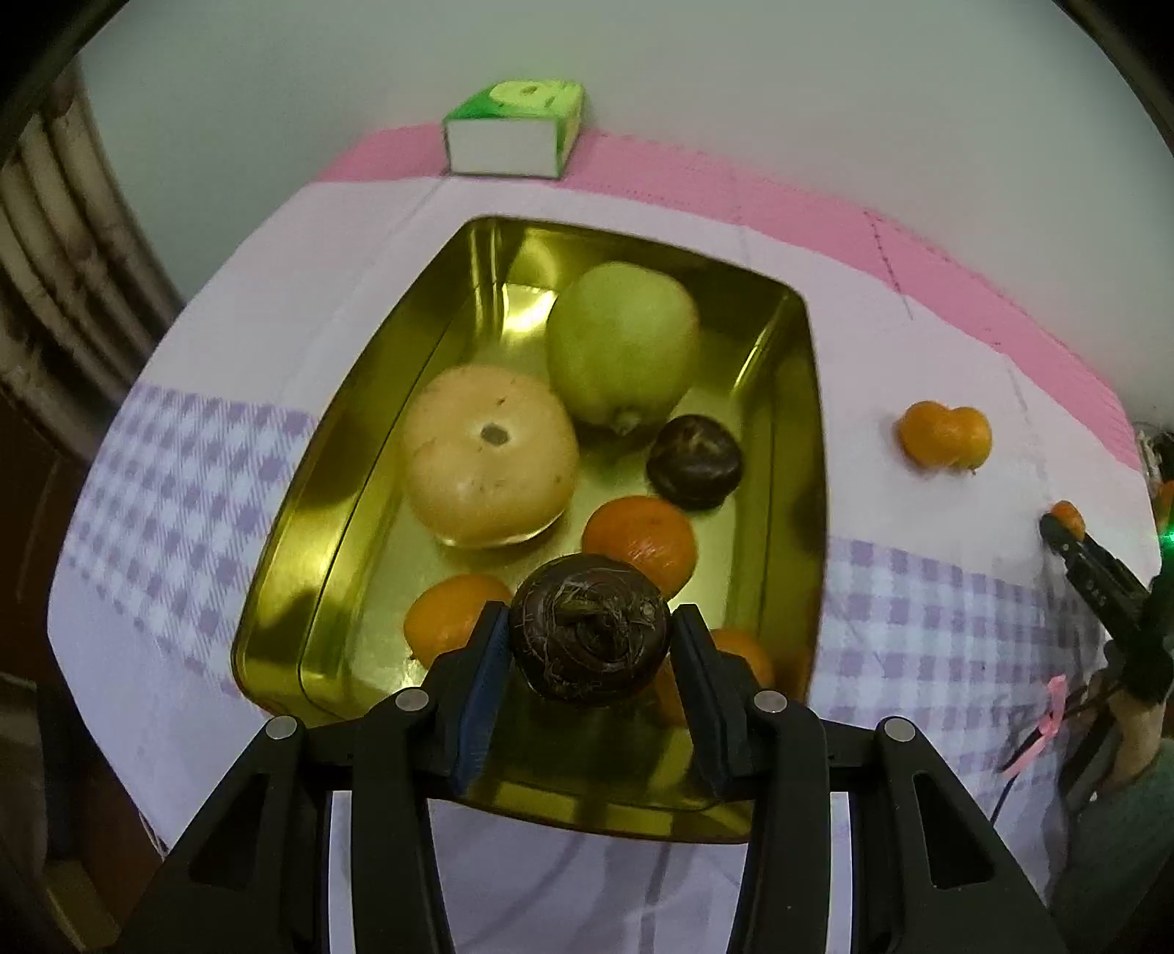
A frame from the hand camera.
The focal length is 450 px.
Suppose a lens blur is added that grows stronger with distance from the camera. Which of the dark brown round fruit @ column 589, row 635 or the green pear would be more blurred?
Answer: The green pear.
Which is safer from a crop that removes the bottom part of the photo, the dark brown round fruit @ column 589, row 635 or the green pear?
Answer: The green pear.
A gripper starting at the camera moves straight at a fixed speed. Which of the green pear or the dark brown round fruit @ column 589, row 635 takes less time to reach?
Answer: The dark brown round fruit.
